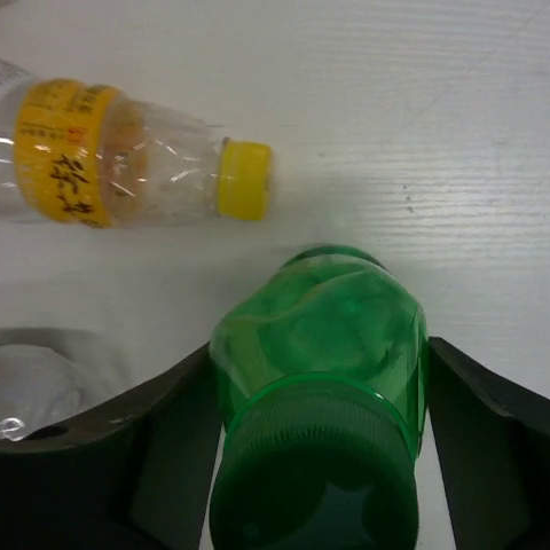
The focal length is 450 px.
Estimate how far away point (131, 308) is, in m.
0.218
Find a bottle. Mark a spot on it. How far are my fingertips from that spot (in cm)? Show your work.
Where the fingertips would meet: pixel (324, 349), depth ≈ 14.9 cm
Bottle: pixel (62, 149), depth ≈ 15.6 cm
Forward = object depth - fingertip depth = 15.6 - 14.9 = 0.7 cm
Right of the fingertips ≈ -9.2 cm
Down from the fingertips ≈ -6.8 cm
Total distance = √(forward² + right² + down²) = √(0.7² + (-9.2)² + (-6.8)²) = 11.5 cm
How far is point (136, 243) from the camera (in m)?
0.214
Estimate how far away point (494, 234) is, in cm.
21.0
